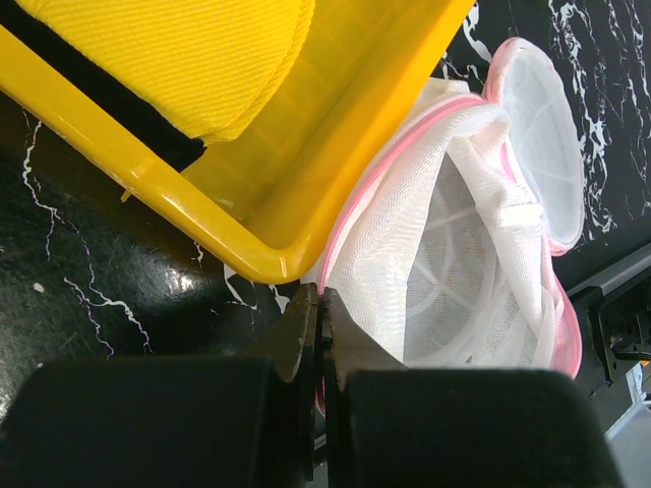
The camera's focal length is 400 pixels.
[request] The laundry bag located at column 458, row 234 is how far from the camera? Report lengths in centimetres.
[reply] 21 centimetres.
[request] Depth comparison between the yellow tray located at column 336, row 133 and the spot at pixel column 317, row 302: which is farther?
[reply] The yellow tray located at column 336, row 133.
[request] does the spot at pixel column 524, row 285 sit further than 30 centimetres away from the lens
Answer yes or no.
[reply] No.
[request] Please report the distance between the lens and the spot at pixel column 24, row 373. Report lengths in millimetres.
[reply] 147 millimetres.
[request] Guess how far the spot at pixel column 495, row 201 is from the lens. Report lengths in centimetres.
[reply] 19 centimetres.
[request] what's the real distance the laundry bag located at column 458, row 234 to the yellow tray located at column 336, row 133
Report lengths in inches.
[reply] 3 inches.
